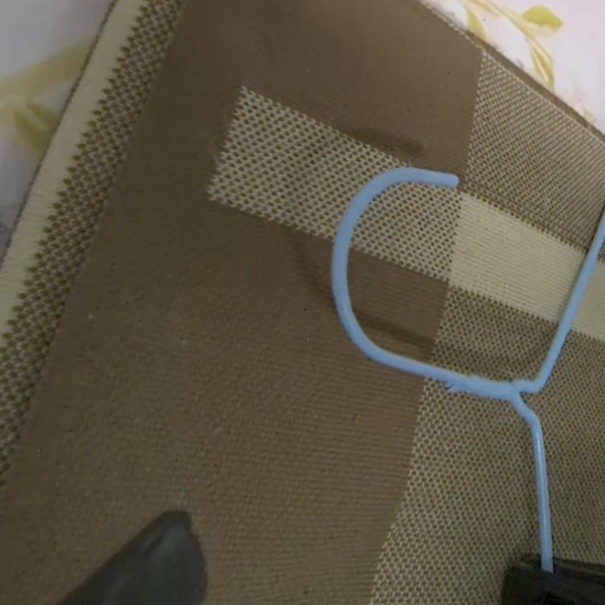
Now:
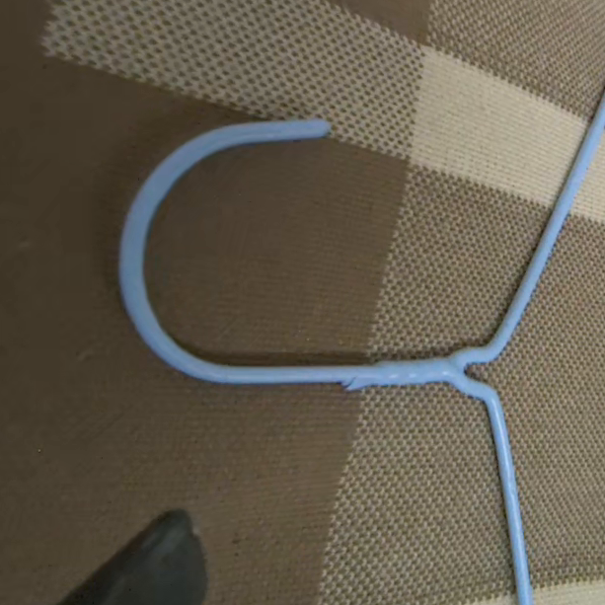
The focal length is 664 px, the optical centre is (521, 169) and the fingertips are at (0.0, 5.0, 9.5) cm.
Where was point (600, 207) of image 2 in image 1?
[589, 324]
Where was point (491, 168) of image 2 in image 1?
[508, 289]
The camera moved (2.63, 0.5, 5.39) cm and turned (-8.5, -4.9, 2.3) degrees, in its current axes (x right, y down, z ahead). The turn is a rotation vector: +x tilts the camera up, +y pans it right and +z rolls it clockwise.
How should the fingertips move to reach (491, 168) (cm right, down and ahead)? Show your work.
Match in image 1: (508, 289)
Lens distortion: small
Without the rotation = (508, 289) rotated by (8.5, 4.9, -2.3) degrees = (568, 189)
Shift in x = 568 - 491 = 77 px
Pixels from centre = 568 - 521 = 47 px
Depth = (focal length · move right - pixels from centre · move ahead) / shift = (664 · 2.63 - 47 · 5.39) / 77 = (1746.32 - 253.33) / 77 = 1492.99 / 77 = 19.4 cm
Right of the camera = (x - centre x) · depth / focal length = (491 - 521) · 19.4 / 664 = -0.9 cm
Down from the camera = (y - centre y) · depth / focal length = (168 - 169) · 19.4 / 664 = 0.0 cm
From the fingertips = (right, down, depth) - fingertips = (-0.9, 0.0, 19.4) - (0.0, 5.0, 9.5) = (-0.9, -5.0, 9.9) cm
Would the fingertips close on that exact spot? no
